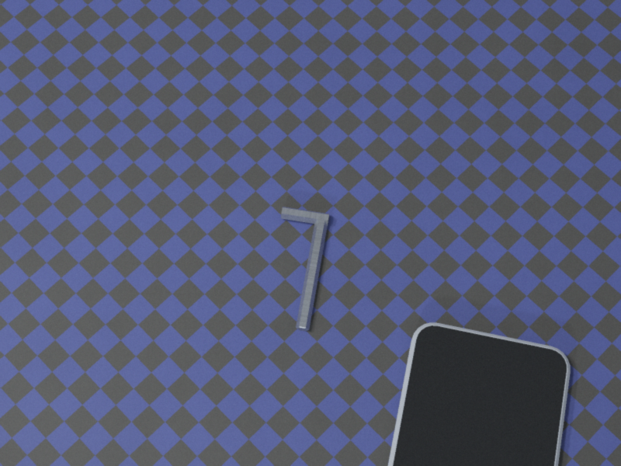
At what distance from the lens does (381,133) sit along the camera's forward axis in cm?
56.3

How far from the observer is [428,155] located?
21.98 inches

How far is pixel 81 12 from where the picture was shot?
1.937 feet

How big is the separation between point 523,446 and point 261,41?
0.830ft

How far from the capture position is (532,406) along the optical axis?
0.502m

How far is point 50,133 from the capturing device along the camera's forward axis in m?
0.563

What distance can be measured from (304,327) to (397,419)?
0.203 ft

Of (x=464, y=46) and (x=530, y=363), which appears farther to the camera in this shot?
(x=464, y=46)

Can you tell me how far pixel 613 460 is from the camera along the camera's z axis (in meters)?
0.501

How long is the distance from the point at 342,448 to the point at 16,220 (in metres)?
0.200

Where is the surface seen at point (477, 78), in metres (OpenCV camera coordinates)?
(0.089, -0.083, 0.575)

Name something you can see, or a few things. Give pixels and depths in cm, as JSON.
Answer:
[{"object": "hex key", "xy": [312, 261], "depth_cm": 53.1}]

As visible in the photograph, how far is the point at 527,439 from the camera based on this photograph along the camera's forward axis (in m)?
0.496

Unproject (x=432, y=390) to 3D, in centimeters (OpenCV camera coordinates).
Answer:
(5.7, 7.4, 50.5)

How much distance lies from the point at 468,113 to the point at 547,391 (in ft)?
0.503

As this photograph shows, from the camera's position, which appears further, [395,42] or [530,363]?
[395,42]

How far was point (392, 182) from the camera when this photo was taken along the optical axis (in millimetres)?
553
